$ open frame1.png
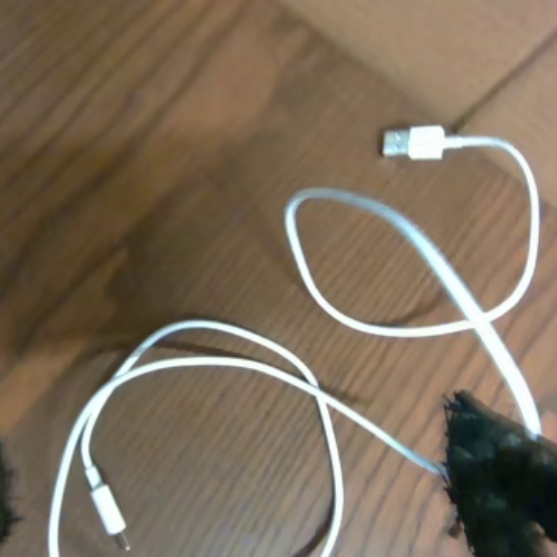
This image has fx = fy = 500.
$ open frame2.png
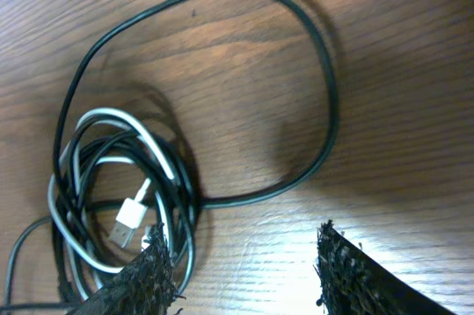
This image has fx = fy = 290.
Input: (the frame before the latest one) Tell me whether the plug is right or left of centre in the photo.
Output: right
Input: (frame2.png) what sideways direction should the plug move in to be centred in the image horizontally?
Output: right
